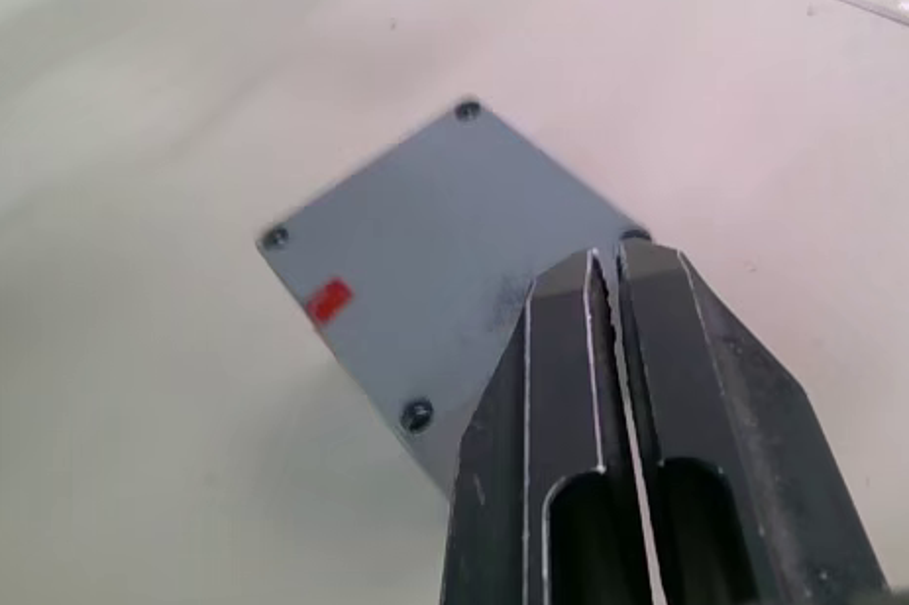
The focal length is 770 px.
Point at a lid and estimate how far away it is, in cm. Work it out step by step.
Location: (442, 274)
Endpoints: (348, 372), (527, 140)
Size in pixels = √((527 - 348)² + (372 - 140)²) = 293 px
Real size ≈ 6.6 cm
Distance from the camera = focal length × real size / size in pixels = 770 × 6.6 / 293 = 17.3 cm
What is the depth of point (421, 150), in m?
0.18
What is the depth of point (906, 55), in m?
0.28
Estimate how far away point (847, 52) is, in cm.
28.1
